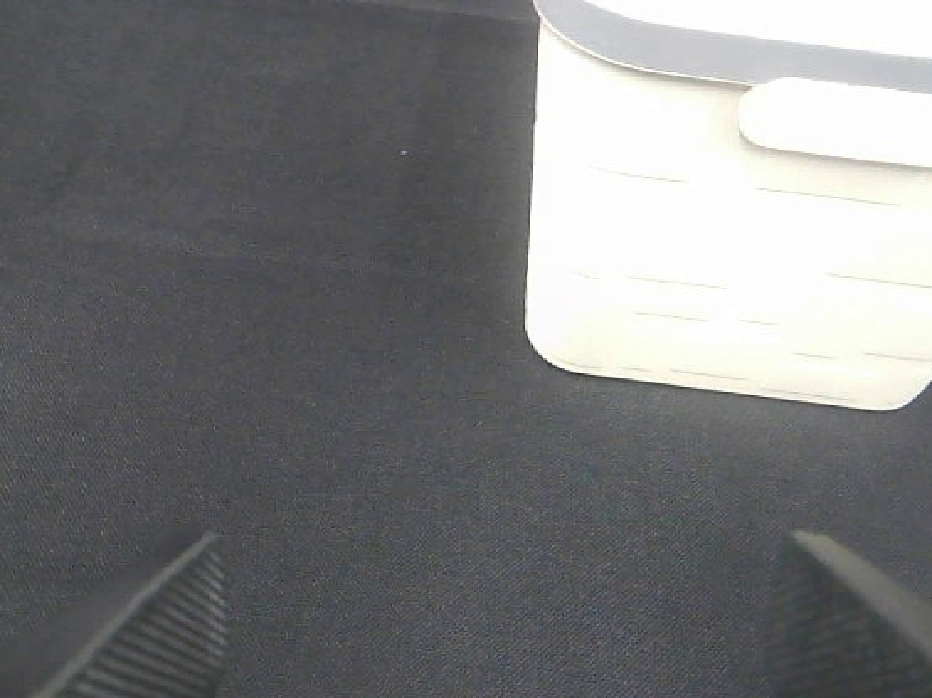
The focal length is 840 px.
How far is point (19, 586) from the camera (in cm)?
36.2
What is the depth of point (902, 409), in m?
0.461
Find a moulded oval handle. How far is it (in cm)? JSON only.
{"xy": [873, 123], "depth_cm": 29.2}
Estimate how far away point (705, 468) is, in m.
0.426
